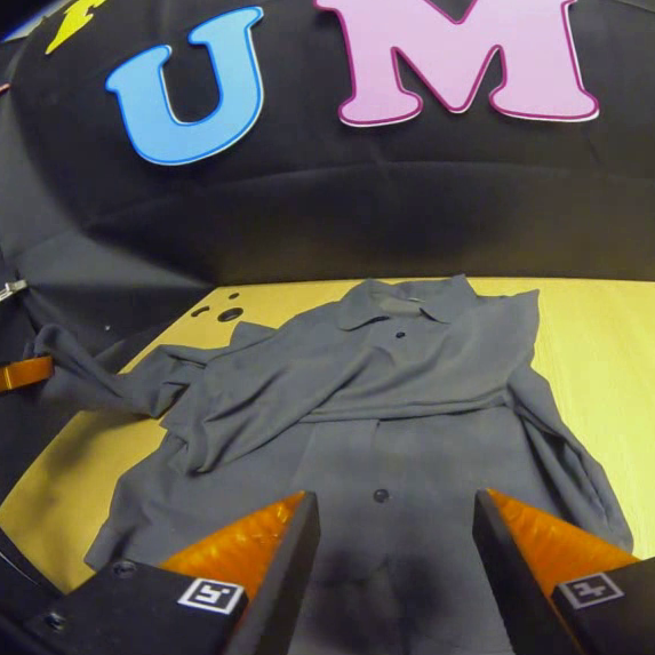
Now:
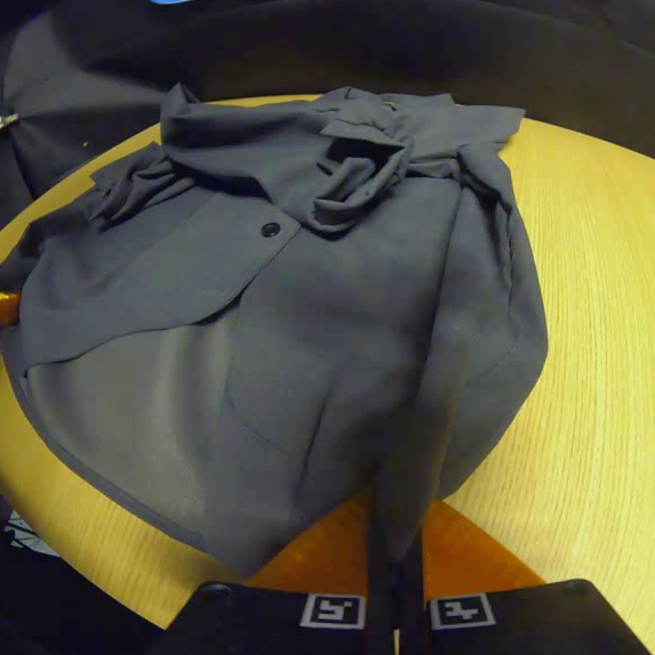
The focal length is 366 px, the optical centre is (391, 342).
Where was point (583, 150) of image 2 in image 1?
[591, 306]
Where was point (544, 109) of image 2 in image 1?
[547, 263]
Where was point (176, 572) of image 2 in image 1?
out of view
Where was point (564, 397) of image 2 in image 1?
hidden
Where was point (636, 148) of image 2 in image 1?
[631, 276]
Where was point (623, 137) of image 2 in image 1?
[619, 271]
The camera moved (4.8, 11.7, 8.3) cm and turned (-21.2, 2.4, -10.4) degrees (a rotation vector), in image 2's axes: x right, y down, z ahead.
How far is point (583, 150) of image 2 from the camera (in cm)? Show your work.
In image 1: (591, 306)
Lens distortion: too large to triangulate
Depth by eye ~ 41.0 cm
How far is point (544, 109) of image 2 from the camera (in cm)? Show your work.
In image 1: (547, 263)
Lens distortion: too large to triangulate
Depth by eye ~ 44.6 cm
